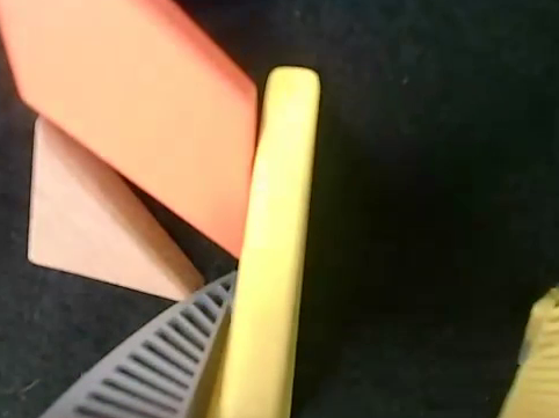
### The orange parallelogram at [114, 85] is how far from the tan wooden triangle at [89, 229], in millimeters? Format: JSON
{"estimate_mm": 35}

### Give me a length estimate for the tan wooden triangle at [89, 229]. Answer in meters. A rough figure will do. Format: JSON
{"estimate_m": 0.04}

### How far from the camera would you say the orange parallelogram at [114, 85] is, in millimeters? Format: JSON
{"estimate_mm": 79}

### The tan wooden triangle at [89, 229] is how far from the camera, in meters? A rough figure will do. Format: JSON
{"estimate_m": 0.10}

